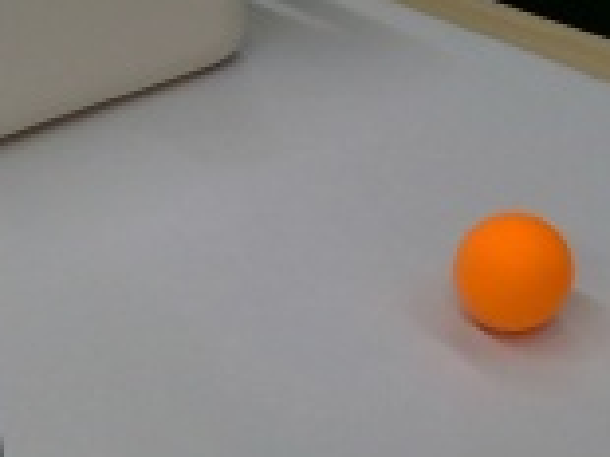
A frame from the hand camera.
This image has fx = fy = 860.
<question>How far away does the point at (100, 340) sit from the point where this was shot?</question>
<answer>0.300 m</answer>
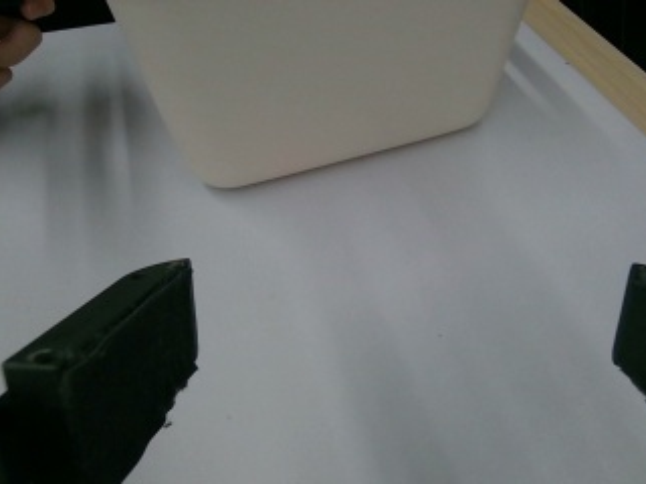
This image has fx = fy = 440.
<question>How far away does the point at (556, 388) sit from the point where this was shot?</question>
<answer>0.235 m</answer>
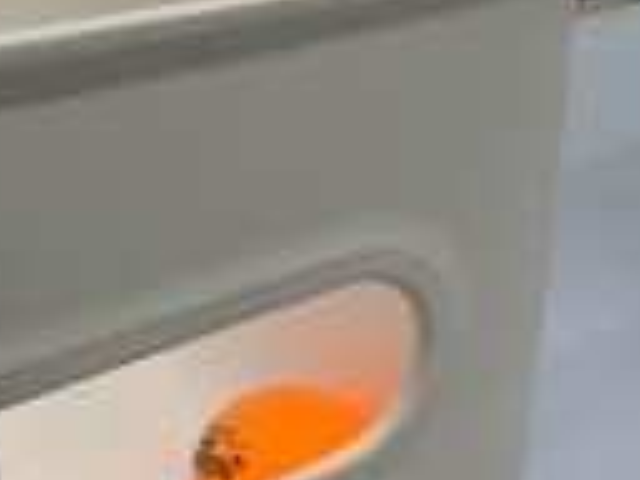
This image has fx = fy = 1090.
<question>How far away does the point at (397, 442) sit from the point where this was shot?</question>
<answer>0.161 m</answer>
